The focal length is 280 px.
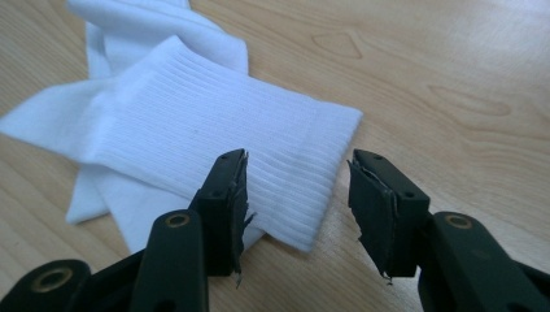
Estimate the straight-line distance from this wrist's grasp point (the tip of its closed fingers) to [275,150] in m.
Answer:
0.028

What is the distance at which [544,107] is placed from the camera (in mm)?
130

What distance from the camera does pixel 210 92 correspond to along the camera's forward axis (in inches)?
6.02

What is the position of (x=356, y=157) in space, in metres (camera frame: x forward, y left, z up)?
(0.095, -0.027, -0.001)

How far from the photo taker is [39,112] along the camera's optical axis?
0.141 meters

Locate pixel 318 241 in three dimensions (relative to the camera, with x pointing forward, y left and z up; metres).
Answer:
(0.124, -0.019, -0.037)

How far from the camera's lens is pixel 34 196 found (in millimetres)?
153

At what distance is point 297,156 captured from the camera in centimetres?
13.5

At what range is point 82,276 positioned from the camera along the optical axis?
54 millimetres

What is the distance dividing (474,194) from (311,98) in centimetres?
8.6

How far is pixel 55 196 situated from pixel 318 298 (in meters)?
0.145

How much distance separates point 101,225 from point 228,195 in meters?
0.104

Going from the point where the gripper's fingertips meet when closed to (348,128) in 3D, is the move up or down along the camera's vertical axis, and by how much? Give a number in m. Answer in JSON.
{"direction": "up", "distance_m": 0.020}

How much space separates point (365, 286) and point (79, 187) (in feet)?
0.480

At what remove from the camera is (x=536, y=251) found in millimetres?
111

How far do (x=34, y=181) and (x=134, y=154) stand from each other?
0.067m

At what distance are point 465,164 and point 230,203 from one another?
111 millimetres

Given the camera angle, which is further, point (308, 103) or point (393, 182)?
point (308, 103)

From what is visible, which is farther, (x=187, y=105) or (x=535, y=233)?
(x=187, y=105)

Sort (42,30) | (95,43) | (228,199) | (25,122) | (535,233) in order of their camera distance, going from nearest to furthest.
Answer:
(228,199)
(535,233)
(25,122)
(95,43)
(42,30)

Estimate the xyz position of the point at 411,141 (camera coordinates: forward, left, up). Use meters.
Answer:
(0.133, -0.065, 0.007)

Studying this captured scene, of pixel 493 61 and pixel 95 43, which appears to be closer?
pixel 493 61

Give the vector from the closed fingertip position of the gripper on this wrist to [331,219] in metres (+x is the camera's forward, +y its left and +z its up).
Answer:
(0.014, -0.017, -0.022)

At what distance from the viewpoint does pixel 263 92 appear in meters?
0.151

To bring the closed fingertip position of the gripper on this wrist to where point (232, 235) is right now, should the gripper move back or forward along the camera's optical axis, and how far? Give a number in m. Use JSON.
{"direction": "back", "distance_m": 0.038}

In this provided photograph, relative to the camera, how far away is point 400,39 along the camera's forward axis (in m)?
0.154

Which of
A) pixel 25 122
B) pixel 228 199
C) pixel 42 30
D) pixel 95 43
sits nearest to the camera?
pixel 228 199
